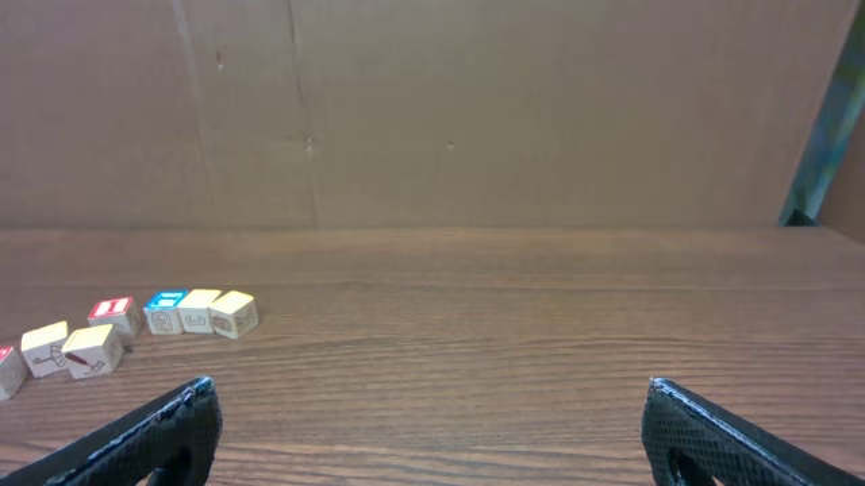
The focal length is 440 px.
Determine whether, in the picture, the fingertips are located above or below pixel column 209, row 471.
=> Above
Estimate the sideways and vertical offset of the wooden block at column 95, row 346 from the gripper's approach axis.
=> Left: 274 mm and down: 154 mm
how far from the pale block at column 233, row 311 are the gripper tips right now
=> 351 mm
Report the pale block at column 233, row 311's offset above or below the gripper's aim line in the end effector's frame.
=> Down: 151 mm
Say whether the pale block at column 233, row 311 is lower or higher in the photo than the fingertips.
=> Higher
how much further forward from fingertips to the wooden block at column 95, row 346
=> 213 mm
